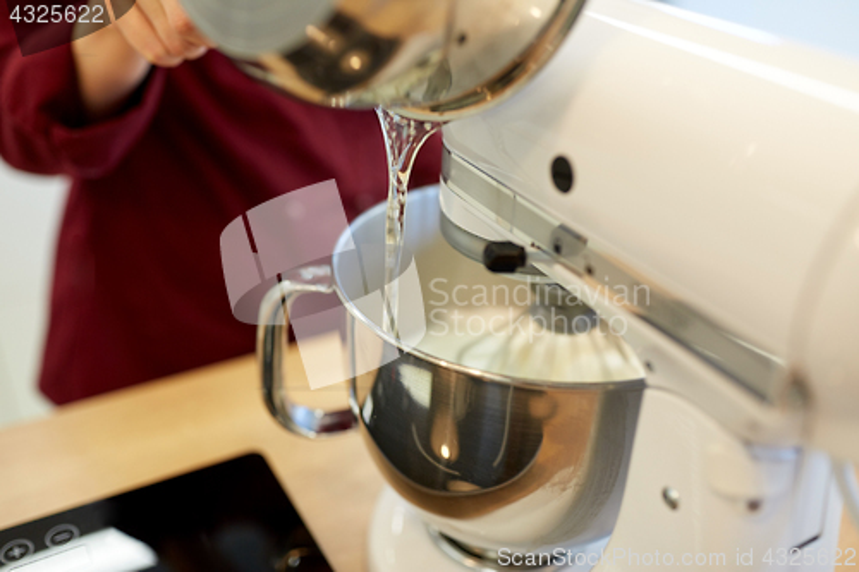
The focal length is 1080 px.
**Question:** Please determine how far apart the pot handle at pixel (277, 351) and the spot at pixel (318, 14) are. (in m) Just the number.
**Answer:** 0.309

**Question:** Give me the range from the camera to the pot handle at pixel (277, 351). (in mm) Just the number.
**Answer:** 694

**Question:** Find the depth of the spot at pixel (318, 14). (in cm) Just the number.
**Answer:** 42.9

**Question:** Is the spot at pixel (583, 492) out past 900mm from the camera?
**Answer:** no

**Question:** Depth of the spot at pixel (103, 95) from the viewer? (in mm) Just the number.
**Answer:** 880

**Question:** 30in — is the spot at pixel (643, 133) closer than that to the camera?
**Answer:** yes

